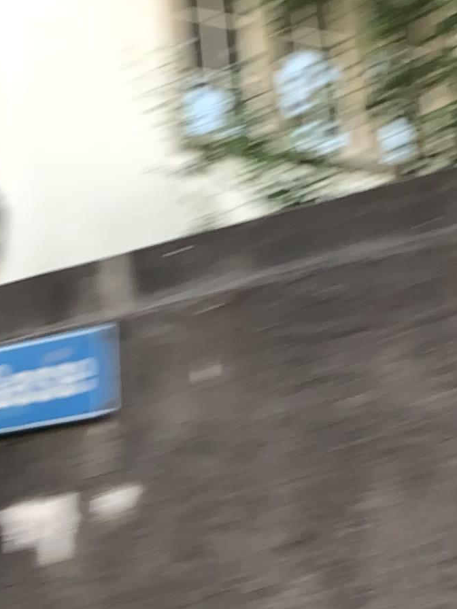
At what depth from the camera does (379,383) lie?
2.17 m

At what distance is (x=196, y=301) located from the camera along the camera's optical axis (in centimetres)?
238

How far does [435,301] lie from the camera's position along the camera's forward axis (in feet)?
7.13

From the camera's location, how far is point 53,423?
2.42m

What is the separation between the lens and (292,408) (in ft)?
7.31

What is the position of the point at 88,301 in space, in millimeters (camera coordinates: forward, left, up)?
(2496, 319, 6)

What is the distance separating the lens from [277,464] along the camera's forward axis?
220 centimetres

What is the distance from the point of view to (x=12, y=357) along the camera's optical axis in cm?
251

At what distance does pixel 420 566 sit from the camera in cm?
203

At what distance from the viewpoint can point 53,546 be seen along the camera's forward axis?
2348 millimetres
